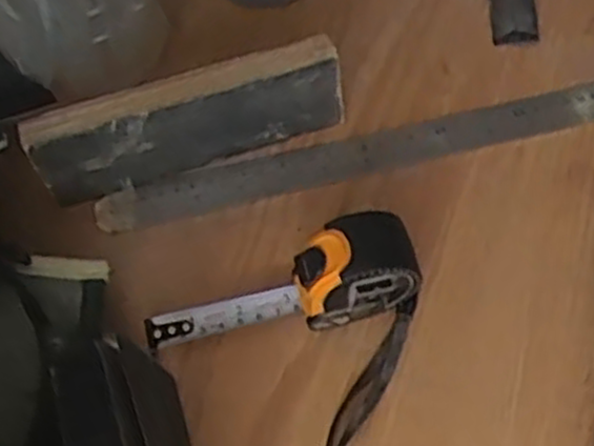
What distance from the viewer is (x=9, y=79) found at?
0.47 m

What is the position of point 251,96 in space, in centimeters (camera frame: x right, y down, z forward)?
(-2.5, -7.0, 46.1)

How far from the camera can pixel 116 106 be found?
45.1 centimetres

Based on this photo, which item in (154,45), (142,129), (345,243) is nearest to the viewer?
(345,243)

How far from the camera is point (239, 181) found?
0.49 metres

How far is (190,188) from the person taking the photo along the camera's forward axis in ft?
1.61

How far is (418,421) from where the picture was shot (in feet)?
1.32

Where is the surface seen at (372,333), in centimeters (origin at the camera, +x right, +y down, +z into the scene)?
(4.0, 5.8, 43.2)

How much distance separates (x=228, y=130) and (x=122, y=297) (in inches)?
4.38

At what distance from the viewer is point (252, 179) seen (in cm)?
49.1

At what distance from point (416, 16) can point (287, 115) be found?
0.431 ft

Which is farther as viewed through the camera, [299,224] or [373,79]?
[373,79]

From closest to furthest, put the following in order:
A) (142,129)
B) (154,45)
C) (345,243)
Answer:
(345,243) → (142,129) → (154,45)

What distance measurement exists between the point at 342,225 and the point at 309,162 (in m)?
0.10

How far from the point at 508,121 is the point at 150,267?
0.750 ft

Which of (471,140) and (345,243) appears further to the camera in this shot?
(471,140)

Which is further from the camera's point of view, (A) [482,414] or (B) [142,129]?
(B) [142,129]

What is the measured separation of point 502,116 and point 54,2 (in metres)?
0.27

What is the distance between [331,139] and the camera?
0.50m

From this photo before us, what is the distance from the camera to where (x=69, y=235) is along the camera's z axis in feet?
1.53

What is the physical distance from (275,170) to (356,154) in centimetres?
4.9

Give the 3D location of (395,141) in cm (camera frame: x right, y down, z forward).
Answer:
(5.9, -4.9, 49.2)

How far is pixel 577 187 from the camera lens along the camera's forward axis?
0.47m
